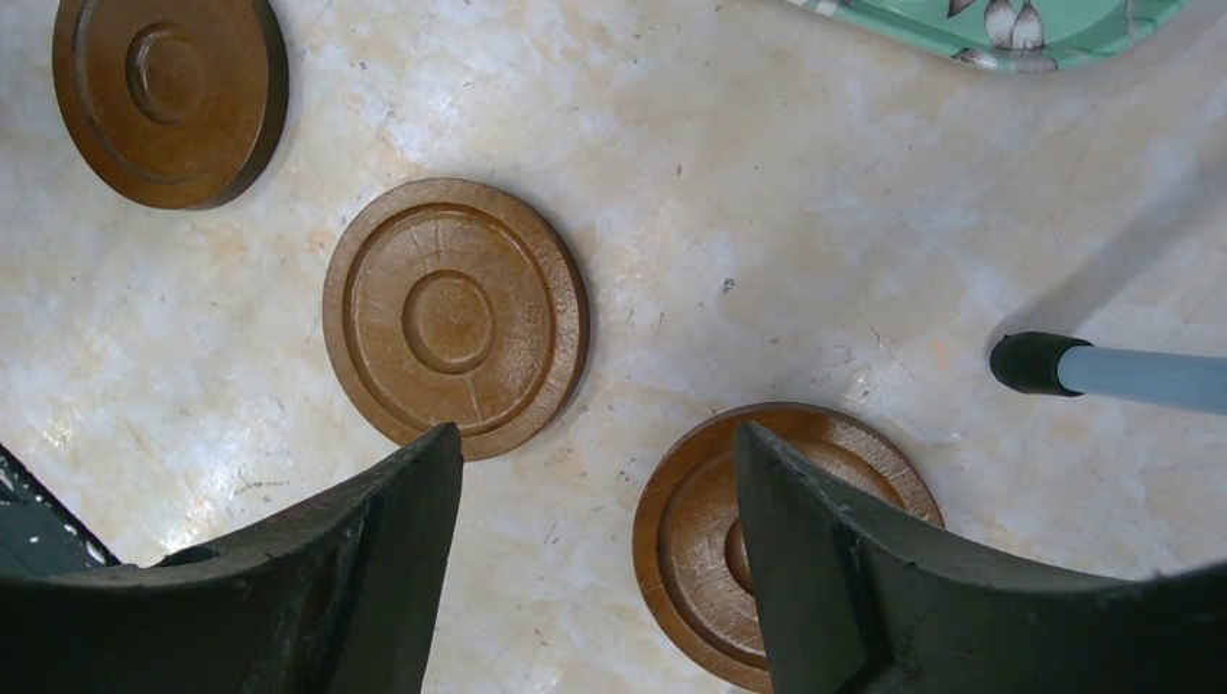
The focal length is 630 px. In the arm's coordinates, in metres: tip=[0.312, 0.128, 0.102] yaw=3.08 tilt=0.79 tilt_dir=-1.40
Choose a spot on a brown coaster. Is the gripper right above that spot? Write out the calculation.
Brown coaster: pixel (453, 285)
Where the gripper would land: (654, 381)
Offset right in the image: about -0.078 m
Offset up in the image: about 0.035 m
Image right, in the arm's axes = (cos(yaw), sin(yaw)) = (cos(3.08), sin(3.08)) = (-0.998, 0.062)
Image up, in the arm's axes = (-sin(yaw), cos(yaw)) = (-0.062, -0.998)
Move = offset right * image right + offset up * image up = -0.078 * (-0.998, 0.062) + 0.035 * (-0.062, -0.998) = (0.076, -0.040) m
Goal = tip + move = (0.312, 0.128) + (0.076, -0.040) = (0.388, 0.088) m
Distance to move = sqrt(0.076^2 + (-0.040)^2) = 0.086 m
Lined up (within 0.02 m)? 0.086 >= 0.02, so no
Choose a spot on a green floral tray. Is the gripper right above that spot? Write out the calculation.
Green floral tray: pixel (1025, 35)
Where the gripper would land: (654, 381)
Offset right in the image: about 0.113 m
Offset up in the image: about 0.112 m
Image right, in the arm's axes = (cos(yaw), sin(yaw)) = (cos(3.08), sin(3.08)) = (-0.998, 0.062)
Image up, in the arm's axes = (-sin(yaw), cos(yaw)) = (-0.062, -0.998)
Move = offset right * image right + offset up * image up = 0.113 * (-0.998, 0.062) + 0.112 * (-0.062, -0.998) = (-0.120, -0.105) m
Goal = tip + move = (0.312, 0.128) + (-0.120, -0.105) = (0.192, 0.023) m
Distance to move = sqrt((-0.120)^2 + (-0.105)^2) = 0.159 m
Lined up (within 0.02 m)? 0.159 >= 0.02, so no
